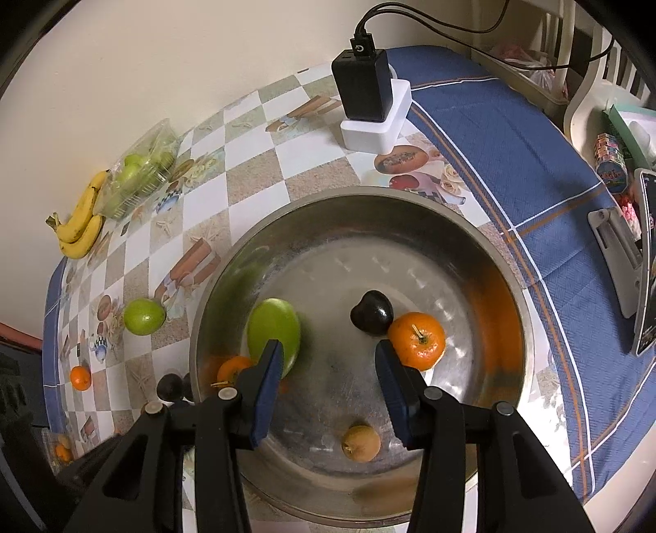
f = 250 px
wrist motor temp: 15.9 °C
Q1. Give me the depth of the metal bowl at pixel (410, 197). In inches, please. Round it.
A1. around 6 inches

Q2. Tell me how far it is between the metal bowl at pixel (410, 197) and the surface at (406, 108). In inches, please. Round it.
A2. around 6 inches

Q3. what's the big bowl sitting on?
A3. a table with a checkered, blue-bordered tablecloth

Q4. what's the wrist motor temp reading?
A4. 15.9 °C

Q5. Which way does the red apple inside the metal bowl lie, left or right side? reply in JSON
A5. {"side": "left", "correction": "the fruit on the left is green, not red"}

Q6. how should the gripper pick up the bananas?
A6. gently, to avoid bruising them

